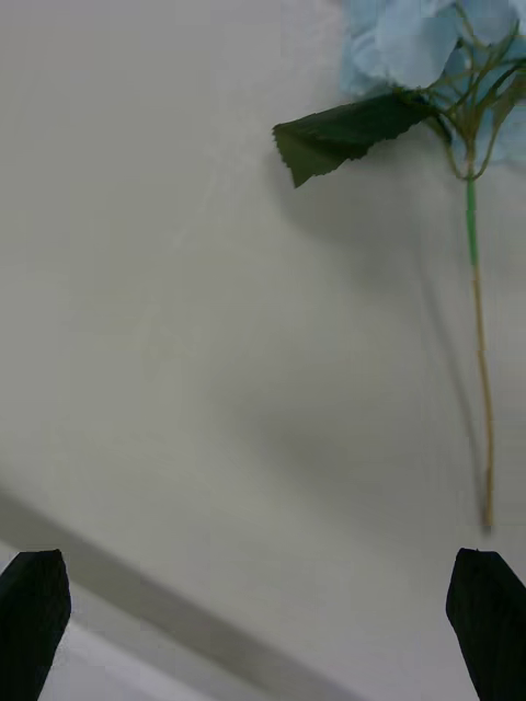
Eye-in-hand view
1. Any idea how far the surface at column 25, row 69 is from the dark leaf located at column 344, row 131, in meters? Just the number.
0.19
2. Need depth of the dark leaf located at column 344, row 131 from the camera. (Unit: meters) Just the number.
0.22
3. Roughly how far is the surface at column 349, row 570 from the surface at column 425, row 172 in the actual scene, in meters? Just the number.
0.24
4. Estimate the camera's range to the surface at column 318, row 291. (Unit: meters) Just the number.
0.25
5. Depth estimate for the surface at column 501, row 487, please. (Unit: meters) Just the number.
0.26
6. From the camera's point of view, is the surface at column 404, row 85 more than 0.1 meters away? (yes/no)
Yes.
7. Based on this photo, what's the distance between the surface at column 501, row 487 and the surface at column 339, row 217, in meters? Just the number.
0.19
8. Report the depth value at the surface at column 425, row 172. (Unit: meters) Just the number.
0.26
